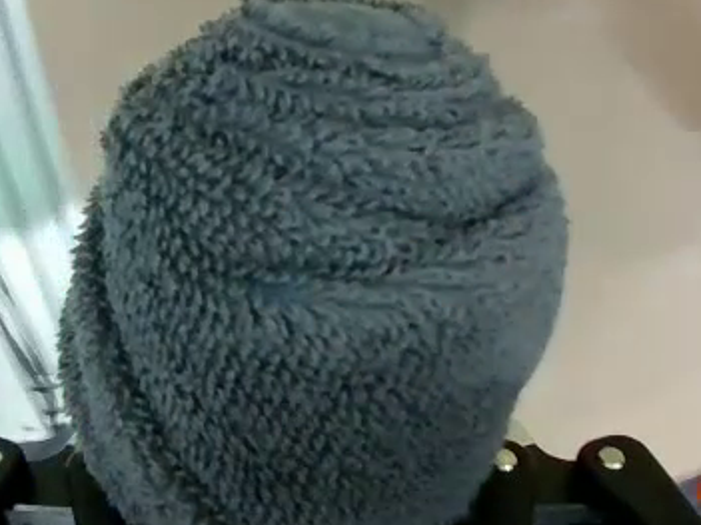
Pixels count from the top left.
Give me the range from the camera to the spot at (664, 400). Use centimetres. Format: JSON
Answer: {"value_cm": 45.8}
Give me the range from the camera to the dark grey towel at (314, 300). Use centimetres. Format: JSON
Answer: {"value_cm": 7.8}
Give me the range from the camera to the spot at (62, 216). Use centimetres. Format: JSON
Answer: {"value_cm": 45.5}
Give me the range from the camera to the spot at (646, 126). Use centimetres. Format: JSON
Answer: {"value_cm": 32.7}
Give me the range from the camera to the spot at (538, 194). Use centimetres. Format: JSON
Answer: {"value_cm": 9.1}
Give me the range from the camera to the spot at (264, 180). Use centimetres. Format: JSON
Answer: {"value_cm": 7.9}
